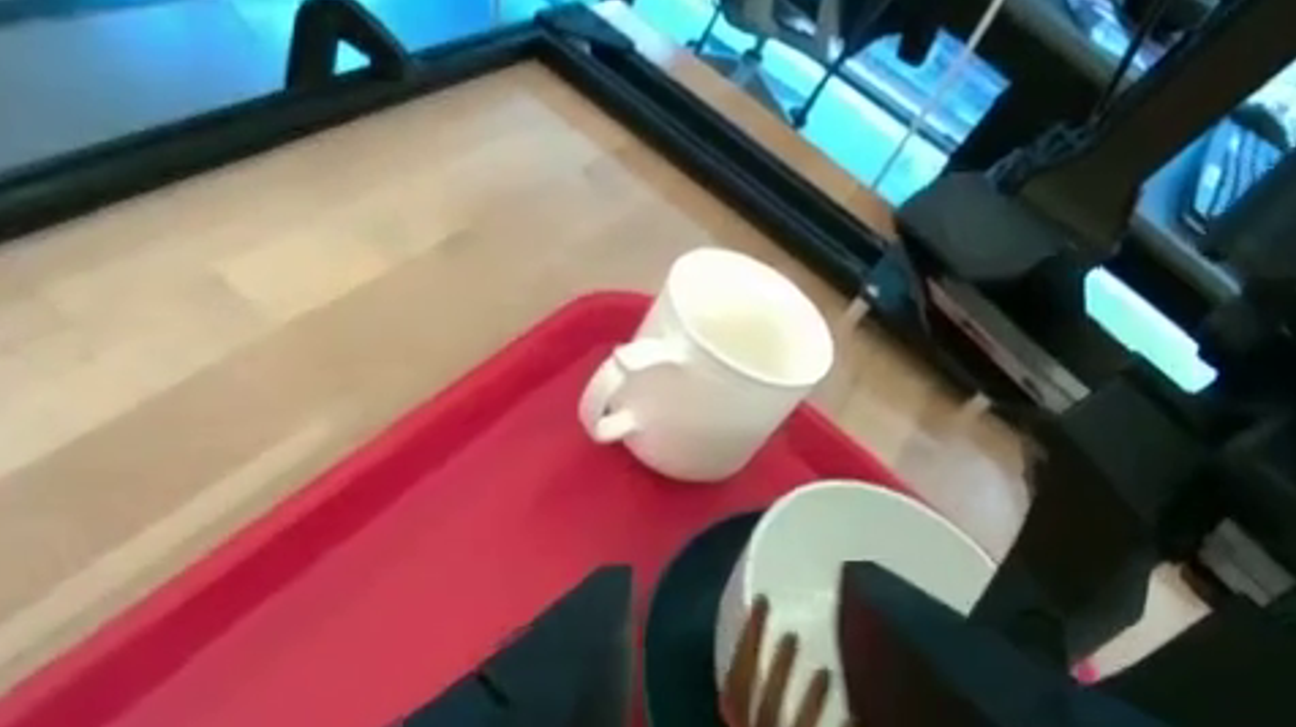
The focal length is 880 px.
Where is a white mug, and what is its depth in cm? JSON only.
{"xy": [709, 398], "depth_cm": 40.5}
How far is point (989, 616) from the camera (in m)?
0.179
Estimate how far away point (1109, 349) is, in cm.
18.9
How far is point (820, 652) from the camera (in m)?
0.393
